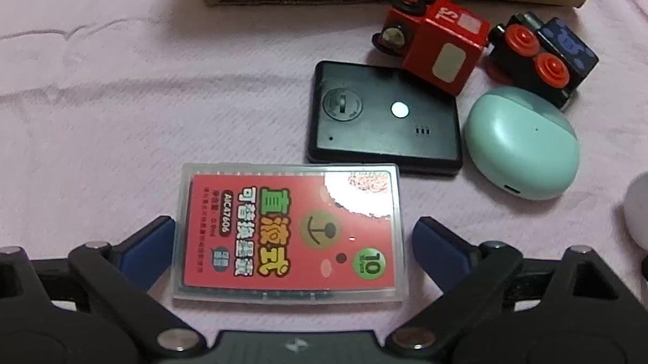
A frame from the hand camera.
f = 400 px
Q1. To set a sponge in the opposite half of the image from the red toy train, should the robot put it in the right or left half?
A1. Left.

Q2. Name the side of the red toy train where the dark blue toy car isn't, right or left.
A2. Left.

